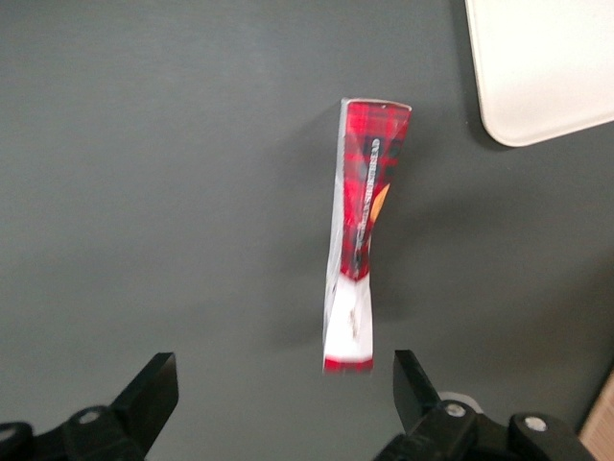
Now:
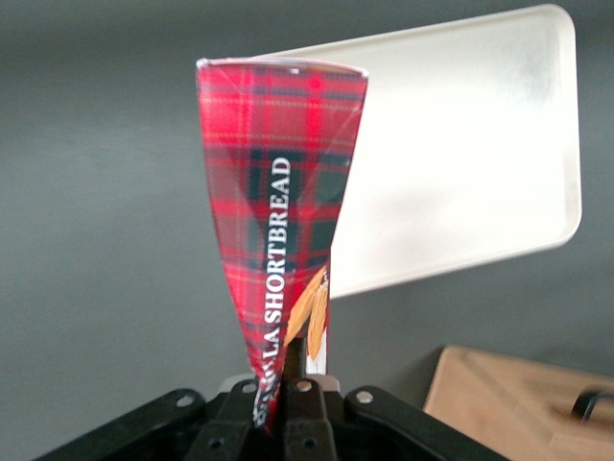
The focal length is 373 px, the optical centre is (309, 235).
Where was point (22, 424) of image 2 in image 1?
[204, 301]
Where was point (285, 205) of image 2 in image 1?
moved
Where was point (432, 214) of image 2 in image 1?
out of view
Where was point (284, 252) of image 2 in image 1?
moved
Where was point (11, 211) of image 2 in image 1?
[174, 45]
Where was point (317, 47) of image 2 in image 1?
out of view
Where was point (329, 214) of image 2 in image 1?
moved
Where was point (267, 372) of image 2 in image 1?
moved
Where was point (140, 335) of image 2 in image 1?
[324, 197]
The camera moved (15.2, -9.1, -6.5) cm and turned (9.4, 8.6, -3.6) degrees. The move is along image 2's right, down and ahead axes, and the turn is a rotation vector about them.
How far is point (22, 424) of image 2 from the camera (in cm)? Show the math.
Same point in image 1: (204, 301)
Lens distortion: small
With the camera's turn undone = (204, 301) rotated by (-9.4, -8.6, 3.6) degrees = (128, 363)
Parallax in x = 128 − 22 = 106 px
Pixels from centre = 128 − 309 = -181 px
Depth = (focal length × move right − pixels from centre × move ahead) / parallax = (373 × 15.2 − (-181) × (-6.5)) / 106 = (5669.6 − 1176.5) / 106 = 4493.1 / 106 = 42.4 cm
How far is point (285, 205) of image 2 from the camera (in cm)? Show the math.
Same point in image 1: it moved, so can't triangulate
Estimated depth ≈ 8.9 cm
